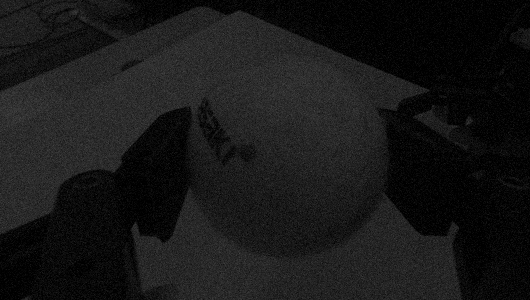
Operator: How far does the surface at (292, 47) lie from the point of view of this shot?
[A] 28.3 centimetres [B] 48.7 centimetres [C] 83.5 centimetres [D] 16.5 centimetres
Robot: B
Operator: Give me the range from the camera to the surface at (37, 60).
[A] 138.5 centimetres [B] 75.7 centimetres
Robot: A
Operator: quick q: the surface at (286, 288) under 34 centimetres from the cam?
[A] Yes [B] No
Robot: A
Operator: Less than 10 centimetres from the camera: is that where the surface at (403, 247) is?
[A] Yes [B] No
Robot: B
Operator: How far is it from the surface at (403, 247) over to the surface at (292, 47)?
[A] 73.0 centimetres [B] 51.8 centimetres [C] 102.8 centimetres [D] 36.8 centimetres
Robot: D
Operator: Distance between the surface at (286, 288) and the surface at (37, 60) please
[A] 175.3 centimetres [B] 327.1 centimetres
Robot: A
